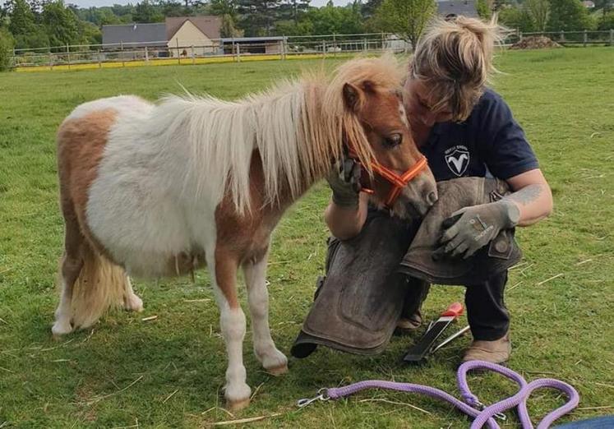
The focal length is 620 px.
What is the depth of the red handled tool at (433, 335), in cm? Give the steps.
Edge pixels: (403, 361), (463, 309)
Actual span parallel to the image plane ≈ 39.6 cm
Span in pixels = √((463 − 403)² + (361 − 309)²) = 79 px
Distance = focal length × actual span / span in pixels = 620 × 39.6 / 79 = 310.8 cm
